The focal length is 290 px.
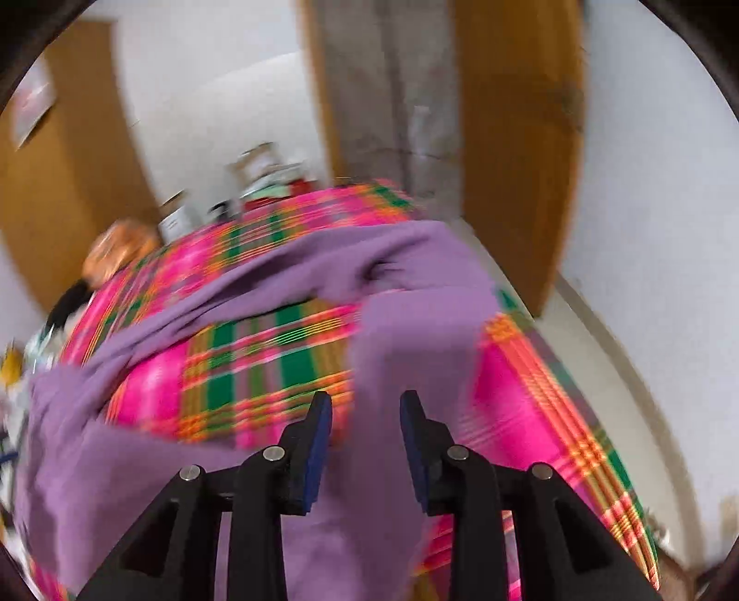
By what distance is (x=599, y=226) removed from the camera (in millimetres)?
831

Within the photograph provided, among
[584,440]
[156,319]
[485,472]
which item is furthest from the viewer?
[156,319]

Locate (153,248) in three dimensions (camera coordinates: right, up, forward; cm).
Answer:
(-70.0, 24.9, 71.4)

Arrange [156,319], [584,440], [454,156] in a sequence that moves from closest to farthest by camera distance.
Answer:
[584,440] < [156,319] < [454,156]

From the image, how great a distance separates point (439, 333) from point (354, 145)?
63.43 inches

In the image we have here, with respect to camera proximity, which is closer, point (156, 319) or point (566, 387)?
point (566, 387)

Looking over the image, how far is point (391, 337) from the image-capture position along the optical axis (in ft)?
0.65

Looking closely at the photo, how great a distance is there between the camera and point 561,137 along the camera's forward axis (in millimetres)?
612

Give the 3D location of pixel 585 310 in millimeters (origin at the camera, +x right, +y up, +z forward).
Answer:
(1013, 61, 1021)

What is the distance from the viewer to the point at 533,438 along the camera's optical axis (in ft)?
0.53

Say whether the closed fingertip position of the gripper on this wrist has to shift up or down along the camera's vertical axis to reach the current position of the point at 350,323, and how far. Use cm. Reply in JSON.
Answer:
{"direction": "up", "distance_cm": 3.7}

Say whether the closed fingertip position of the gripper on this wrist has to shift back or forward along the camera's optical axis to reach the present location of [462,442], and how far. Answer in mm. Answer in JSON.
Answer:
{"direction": "forward", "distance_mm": 44}

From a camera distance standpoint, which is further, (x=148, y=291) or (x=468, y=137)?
(x=468, y=137)

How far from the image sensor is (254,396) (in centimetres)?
22.2

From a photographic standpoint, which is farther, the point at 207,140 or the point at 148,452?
the point at 207,140

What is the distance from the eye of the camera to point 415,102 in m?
1.28

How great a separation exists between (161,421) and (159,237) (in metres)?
1.40

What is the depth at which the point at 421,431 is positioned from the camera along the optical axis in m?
0.09

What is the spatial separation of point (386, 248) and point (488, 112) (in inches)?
52.90

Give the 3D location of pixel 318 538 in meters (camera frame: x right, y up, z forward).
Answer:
(-0.028, -0.126, 0.130)

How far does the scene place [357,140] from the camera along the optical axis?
139.6 centimetres

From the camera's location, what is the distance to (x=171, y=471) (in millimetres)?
164

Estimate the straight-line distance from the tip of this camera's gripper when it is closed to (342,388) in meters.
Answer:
0.09

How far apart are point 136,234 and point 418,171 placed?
1.58 m

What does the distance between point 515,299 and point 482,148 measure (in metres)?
0.83

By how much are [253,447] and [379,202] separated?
1.401 feet

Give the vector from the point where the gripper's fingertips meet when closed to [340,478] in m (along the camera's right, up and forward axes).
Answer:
(-0.017, -0.058, 0.027)
